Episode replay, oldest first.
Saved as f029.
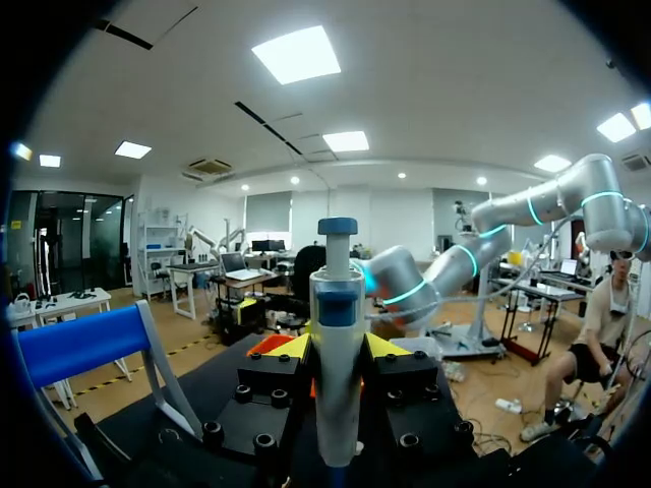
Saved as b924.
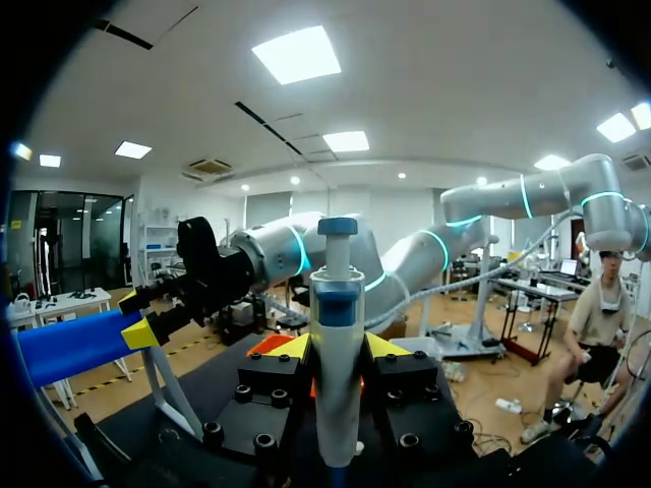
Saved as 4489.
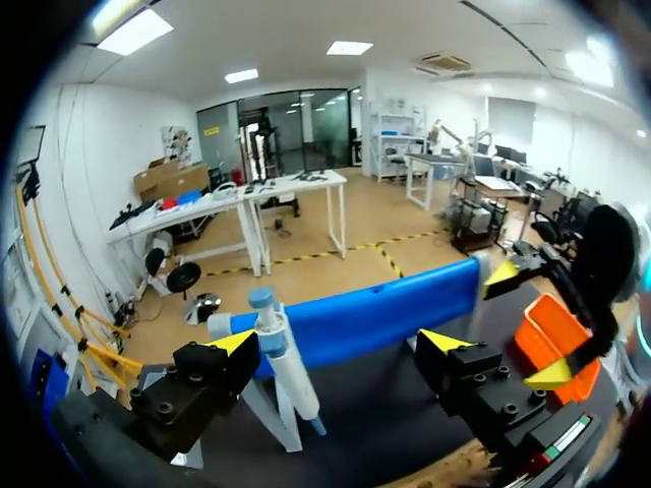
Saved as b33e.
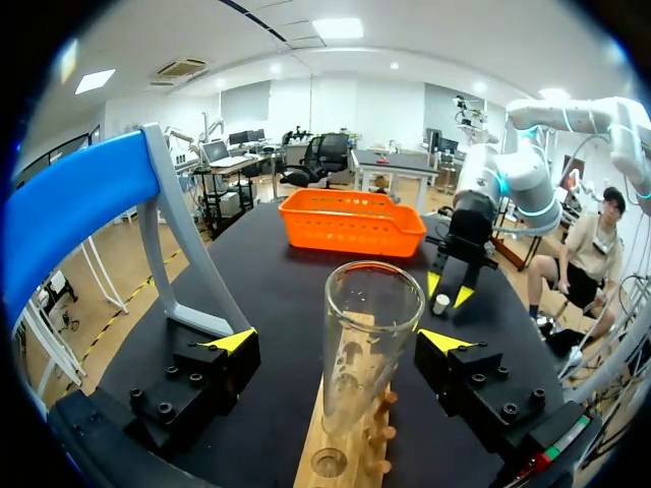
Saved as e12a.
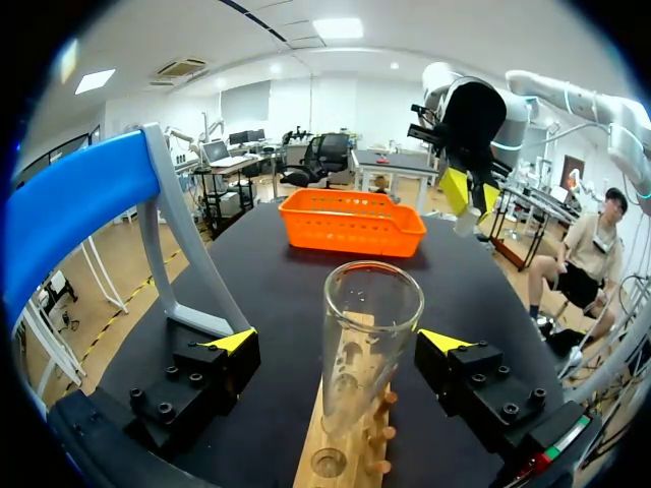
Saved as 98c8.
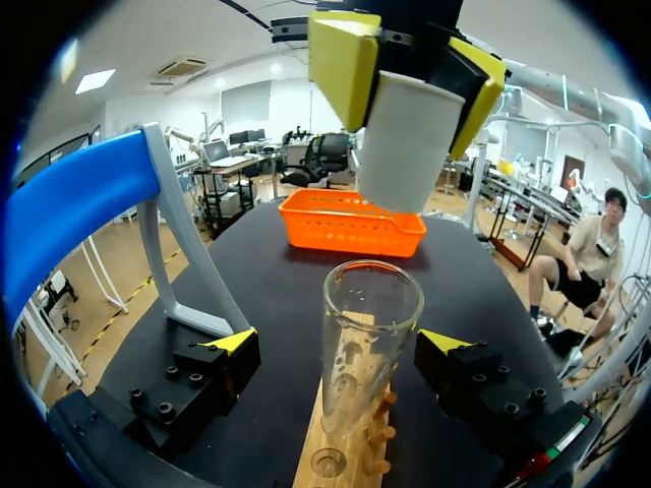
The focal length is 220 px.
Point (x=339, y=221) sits 40cm from the camera.
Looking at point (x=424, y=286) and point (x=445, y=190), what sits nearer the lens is point (x=424, y=286).
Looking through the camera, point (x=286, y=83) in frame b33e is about 402cm away.
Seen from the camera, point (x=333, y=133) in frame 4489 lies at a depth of 507cm.
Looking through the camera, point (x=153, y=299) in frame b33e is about 122cm away.
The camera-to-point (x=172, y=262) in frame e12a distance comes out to 164cm.
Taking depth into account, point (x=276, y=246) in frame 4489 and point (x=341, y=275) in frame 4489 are 88cm apart.
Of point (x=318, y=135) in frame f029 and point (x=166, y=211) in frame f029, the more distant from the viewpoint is point (x=166, y=211) in frame f029.
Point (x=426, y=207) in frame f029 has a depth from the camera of 496cm.
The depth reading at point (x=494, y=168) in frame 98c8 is 388cm.
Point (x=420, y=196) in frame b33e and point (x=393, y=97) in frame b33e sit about 382cm from each other.
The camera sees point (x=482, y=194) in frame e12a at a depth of 17cm.
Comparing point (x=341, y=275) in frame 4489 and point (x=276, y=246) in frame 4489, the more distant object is point (x=276, y=246) in frame 4489.
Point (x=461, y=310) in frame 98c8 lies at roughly 31cm from the camera.
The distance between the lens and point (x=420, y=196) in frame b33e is 178cm.
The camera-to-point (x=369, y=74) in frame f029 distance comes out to 141cm.
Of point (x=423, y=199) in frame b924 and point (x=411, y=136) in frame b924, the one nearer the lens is point (x=411, y=136) in frame b924.
